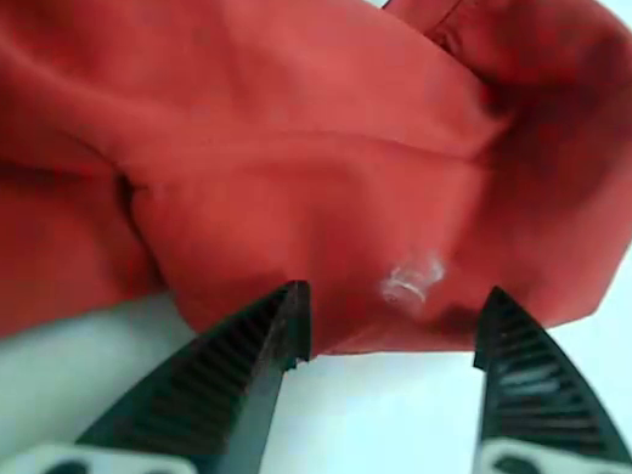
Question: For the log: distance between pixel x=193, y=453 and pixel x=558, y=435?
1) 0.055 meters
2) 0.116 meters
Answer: 1

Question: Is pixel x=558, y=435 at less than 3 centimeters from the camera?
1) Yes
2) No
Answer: 2

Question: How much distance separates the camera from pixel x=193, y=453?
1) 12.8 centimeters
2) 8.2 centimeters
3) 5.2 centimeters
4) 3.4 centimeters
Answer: 2

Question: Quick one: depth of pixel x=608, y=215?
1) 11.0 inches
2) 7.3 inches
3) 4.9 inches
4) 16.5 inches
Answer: 3

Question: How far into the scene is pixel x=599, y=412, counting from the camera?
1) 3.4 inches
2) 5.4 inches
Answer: 1

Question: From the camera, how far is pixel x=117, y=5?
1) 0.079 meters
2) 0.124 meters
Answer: 2

